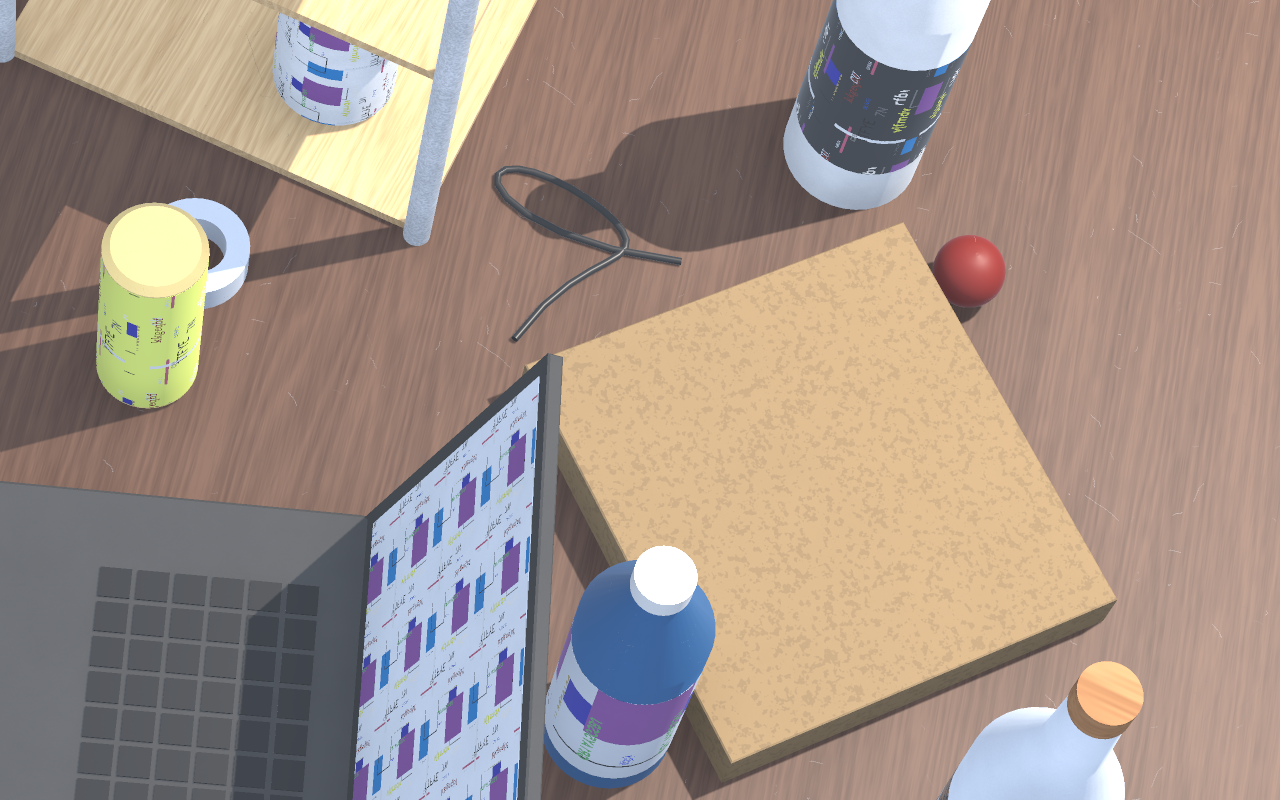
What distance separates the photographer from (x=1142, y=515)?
2016 millimetres

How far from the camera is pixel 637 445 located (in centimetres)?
195.5

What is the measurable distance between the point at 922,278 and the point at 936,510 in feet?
0.451

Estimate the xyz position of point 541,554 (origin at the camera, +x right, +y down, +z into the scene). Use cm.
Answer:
(-4.5, 7.1, 171.7)

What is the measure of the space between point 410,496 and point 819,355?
24.9 cm

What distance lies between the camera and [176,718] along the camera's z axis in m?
1.870

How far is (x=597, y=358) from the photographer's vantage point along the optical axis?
1974 millimetres

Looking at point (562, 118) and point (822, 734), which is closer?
point (822, 734)

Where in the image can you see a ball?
(969, 270)

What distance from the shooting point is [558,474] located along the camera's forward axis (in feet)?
6.477

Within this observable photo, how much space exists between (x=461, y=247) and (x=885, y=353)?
0.236 m

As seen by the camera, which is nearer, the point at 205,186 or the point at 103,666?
the point at 103,666

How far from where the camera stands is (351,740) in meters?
1.879

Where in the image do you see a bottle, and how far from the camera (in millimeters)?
(628, 669), 1774 millimeters

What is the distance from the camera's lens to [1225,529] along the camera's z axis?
202.0cm

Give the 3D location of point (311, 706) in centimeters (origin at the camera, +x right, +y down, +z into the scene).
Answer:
(-16.5, 15.4, 188.4)

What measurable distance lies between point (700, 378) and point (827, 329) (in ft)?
0.253

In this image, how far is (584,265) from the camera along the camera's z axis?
2031mm
